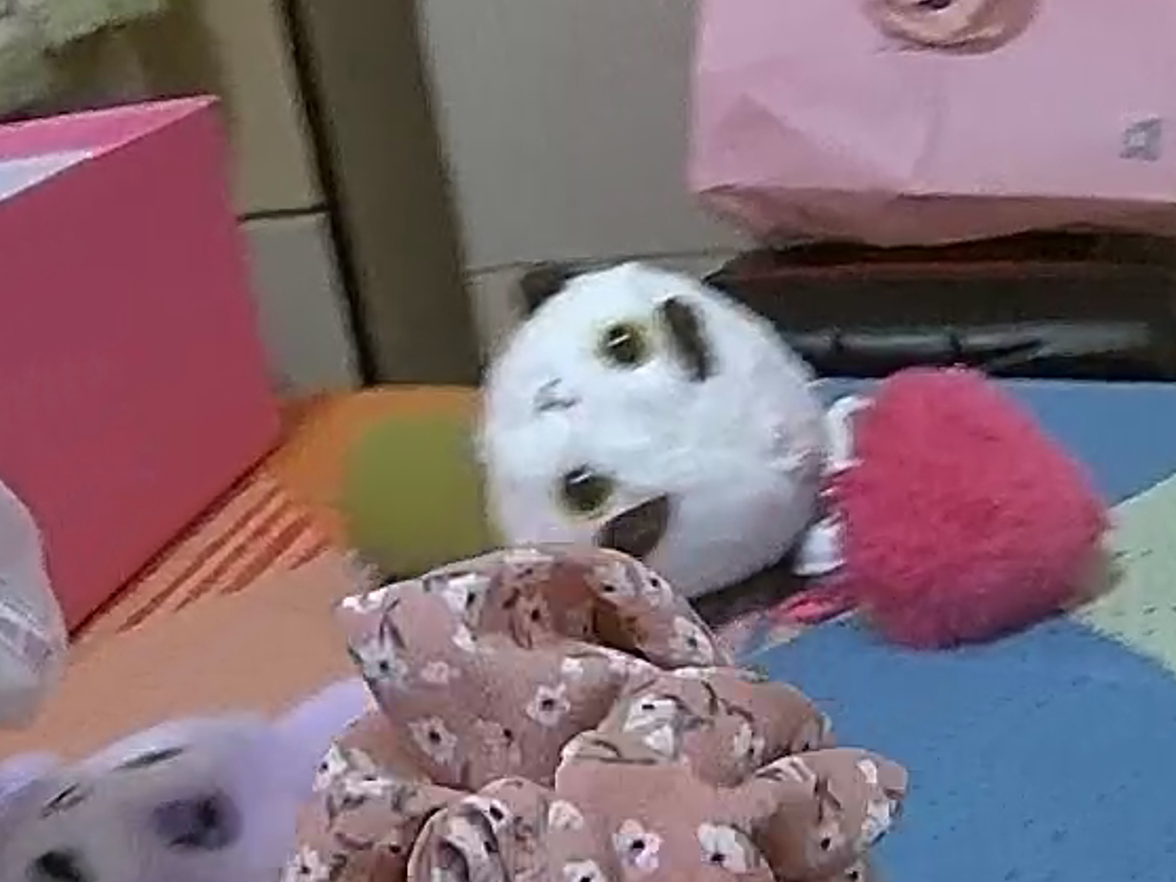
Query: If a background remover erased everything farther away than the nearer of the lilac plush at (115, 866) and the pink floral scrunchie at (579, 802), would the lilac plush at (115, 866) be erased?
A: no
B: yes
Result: B
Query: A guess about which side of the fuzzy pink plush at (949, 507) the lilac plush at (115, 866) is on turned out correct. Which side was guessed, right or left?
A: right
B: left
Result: B
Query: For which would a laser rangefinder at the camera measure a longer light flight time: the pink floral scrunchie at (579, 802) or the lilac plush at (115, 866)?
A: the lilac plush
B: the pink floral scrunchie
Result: A
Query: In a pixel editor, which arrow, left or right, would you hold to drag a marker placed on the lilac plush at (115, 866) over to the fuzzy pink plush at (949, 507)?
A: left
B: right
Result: B
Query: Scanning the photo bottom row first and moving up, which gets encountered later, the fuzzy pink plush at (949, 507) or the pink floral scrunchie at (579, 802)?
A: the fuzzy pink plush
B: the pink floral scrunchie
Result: A
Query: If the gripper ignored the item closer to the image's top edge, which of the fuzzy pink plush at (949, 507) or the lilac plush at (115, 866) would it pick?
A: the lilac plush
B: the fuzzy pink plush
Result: A
